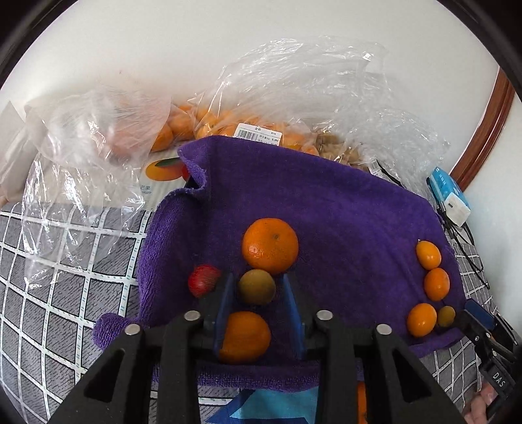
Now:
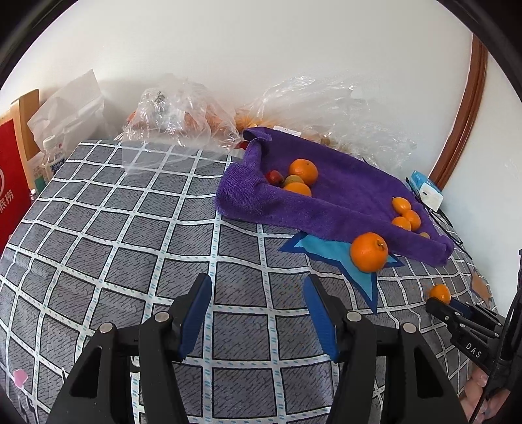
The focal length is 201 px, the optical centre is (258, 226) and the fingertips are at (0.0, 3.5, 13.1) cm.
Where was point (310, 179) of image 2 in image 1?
[278, 267]
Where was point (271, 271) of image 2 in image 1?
out of view
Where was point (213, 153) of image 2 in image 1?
[123, 213]
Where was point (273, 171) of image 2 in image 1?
[203, 268]
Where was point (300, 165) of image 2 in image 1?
[262, 241]
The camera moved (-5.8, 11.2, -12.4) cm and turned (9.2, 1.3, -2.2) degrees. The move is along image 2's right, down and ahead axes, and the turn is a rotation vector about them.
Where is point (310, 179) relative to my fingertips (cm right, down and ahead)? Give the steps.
In image 1: (278, 267)
Lens distortion: small
Corrected for the turn = (278, 267) rotated by (-9.2, -1.3, 2.2) degrees = (272, 303)
Disparity in y = 303 - 179 = 124 px
Pixels from centre = 303 - 226 = 77 px
Depth = (focal length * move down - pixels from centre * move ahead) / disparity = (201 * 11.2 - 77 * (-12.4)) / 124 = (2251.2 - (-954.8)) / 124 = 3206 / 124 = 25.9 cm
Right of the camera ~ 6.9 cm
Down from the camera ~ -6.3 cm
Offset = (right, down, depth) - fingertips = (6.9, -6.3, 25.9) - (0.0, 3.5, 13.1) = (6.9, -9.8, 12.8) cm
Between the fingers? no
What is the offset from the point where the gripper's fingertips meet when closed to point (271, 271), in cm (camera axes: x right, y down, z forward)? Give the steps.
In image 1: out of view, so can't triangulate
Depth ~ 16.3 cm
Right of the camera = (x - centre x) * depth / focal length = (271 - 258) * 16.3 / 201 = 1.1 cm
Down from the camera = (y - centre y) * depth / focal length = (271 - 226) * 16.3 / 201 = 3.6 cm
Offset = (right, down, depth) - fingertips = (1.1, 3.6, 16.3) - (0.0, 3.5, 13.1) = (1.1, 0.1, 3.2) cm
Between the fingers? no
